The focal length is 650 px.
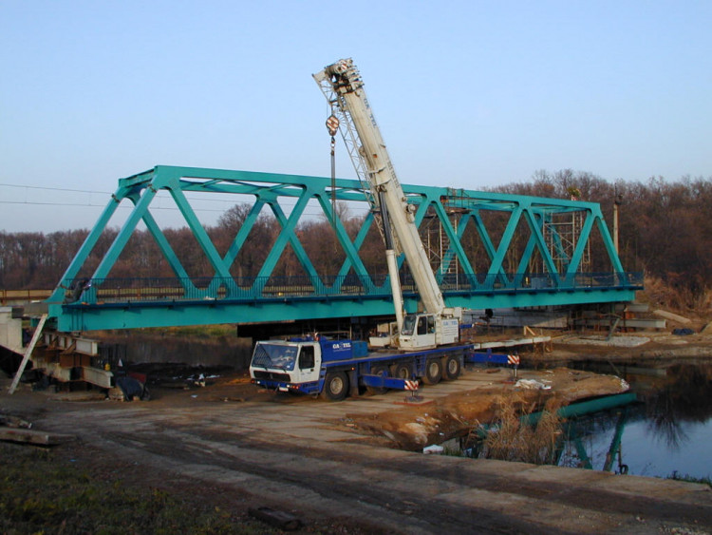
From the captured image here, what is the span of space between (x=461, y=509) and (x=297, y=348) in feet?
35.3

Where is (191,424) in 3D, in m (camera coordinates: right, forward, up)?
(-3.96, 15.73, -3.77)

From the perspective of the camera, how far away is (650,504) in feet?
29.7

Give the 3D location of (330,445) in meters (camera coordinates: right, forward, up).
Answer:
(-0.51, 13.29, -3.61)

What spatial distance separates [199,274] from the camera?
66125 mm

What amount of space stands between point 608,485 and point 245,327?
21232 mm

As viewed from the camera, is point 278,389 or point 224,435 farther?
point 278,389

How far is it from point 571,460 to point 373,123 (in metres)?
12.2

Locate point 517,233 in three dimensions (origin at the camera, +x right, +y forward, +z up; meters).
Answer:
(15.49, 62.59, 3.27)

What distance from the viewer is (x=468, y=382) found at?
23.9 metres

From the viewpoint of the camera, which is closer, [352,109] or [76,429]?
[76,429]

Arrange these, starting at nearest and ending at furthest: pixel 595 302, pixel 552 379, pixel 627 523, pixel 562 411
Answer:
pixel 627 523
pixel 562 411
pixel 552 379
pixel 595 302

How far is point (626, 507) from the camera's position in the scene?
8.89 metres

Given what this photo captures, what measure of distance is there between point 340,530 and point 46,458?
19.0 ft

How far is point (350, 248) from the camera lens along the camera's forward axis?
2767 cm

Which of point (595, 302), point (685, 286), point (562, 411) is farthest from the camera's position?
point (685, 286)

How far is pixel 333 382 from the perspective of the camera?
2030 cm

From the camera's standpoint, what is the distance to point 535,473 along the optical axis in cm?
1085

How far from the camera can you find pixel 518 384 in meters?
23.0

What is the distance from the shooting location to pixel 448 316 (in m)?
24.2

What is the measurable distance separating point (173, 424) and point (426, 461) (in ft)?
22.6

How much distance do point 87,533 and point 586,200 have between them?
68.9m

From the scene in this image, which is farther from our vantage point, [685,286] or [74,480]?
[685,286]
